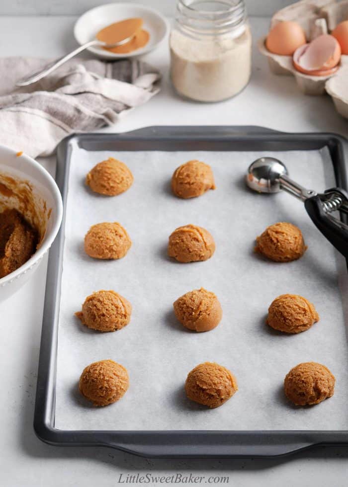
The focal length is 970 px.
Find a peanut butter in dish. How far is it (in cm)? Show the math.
Position in the image: (124, 34)
Edges: (97, 38), (148, 33)
Size in pixels = sqrt((148 - 97)^2 + (38 - 33)^2) = 51 px
Real size ≈ 5.9 cm
Distance from the camera = focal length * real size / size in pixels = 970 * 5.9 / 51 = 112.2 cm
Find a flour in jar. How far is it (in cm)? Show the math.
Position in the image: (210, 65)
Edges: (170, 69), (250, 61)
Size in pixels = sqrt((250 - 170)^2 + (69 - 61)^2) = 80 px
Real size ≈ 8.5 cm
Distance from the camera = focal length * real size / size in pixels = 970 * 8.5 / 80 = 103.1 cm
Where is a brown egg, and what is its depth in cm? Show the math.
Position in the image: (285, 38)
Edges: (266, 47), (303, 30)
Size in pixels = sqrt((303 - 266)^2 + (47 - 30)^2) = 41 px
Real size ≈ 4.4 cm
Distance from the camera = focal length * real size / size in pixels = 970 * 4.4 / 41 = 104.1 cm
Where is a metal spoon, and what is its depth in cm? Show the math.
Position in the image: (64, 59)
Edges: (16, 83), (134, 34)
Size in pixels = sqrt((134 - 16)^2 + (83 - 34)^2) = 128 px
Real size ≈ 14.1 cm
Distance from the camera = focal length * real size / size in pixels = 970 * 14.1 / 128 = 106.9 cm
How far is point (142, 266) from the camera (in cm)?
92.0
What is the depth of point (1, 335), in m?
0.87
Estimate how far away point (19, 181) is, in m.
0.88
